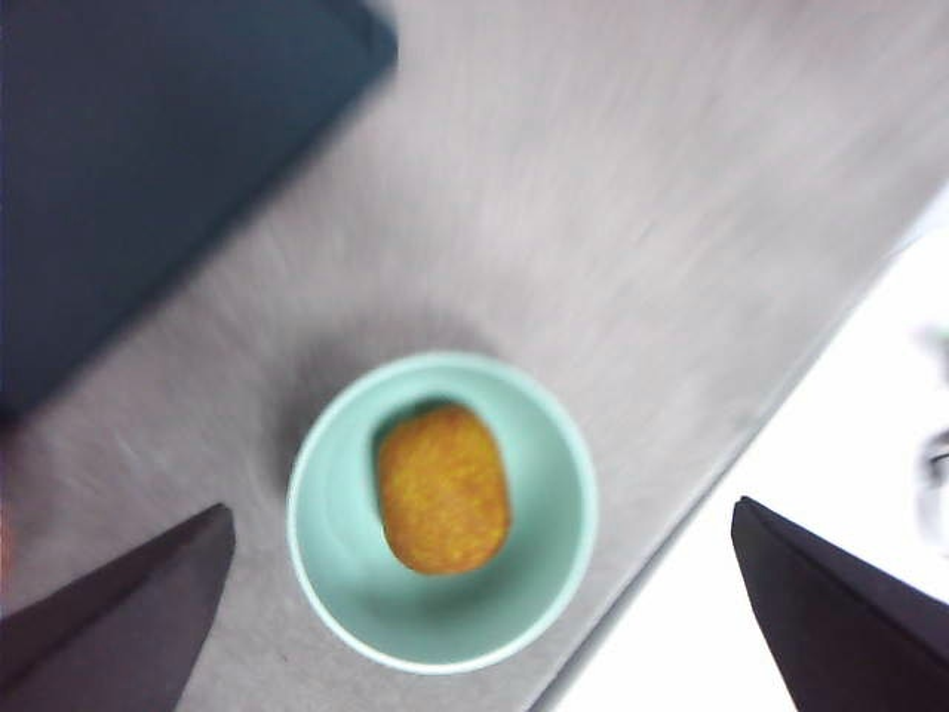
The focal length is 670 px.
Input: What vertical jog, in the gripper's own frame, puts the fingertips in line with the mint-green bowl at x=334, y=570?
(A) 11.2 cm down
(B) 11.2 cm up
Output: A
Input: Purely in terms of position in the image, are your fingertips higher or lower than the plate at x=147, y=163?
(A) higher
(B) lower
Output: B
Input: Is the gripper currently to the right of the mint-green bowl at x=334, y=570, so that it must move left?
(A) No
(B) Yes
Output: B
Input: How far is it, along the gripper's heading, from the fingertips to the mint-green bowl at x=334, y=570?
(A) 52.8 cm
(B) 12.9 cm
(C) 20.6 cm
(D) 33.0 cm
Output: B
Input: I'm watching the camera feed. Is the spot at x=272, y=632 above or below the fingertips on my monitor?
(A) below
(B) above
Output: A
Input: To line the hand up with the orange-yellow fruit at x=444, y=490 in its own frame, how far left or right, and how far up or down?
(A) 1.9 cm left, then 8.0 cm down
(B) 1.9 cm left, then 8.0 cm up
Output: A
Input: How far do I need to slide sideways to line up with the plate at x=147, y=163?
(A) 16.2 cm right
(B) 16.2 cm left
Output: B
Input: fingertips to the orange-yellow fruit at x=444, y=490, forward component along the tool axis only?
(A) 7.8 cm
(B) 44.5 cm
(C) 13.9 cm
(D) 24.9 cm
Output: C
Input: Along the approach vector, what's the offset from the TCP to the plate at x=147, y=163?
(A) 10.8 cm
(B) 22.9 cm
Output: B
